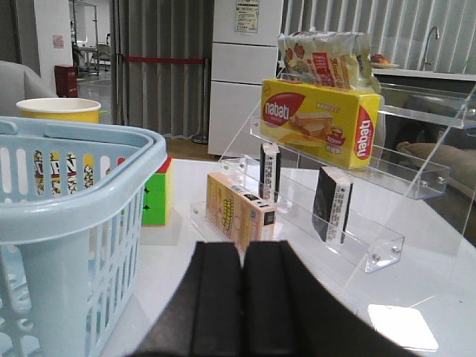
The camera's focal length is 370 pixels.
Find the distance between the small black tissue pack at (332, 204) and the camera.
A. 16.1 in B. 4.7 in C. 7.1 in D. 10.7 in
A. 16.1 in
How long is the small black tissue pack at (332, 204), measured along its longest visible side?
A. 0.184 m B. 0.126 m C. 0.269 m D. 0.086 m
D. 0.086 m
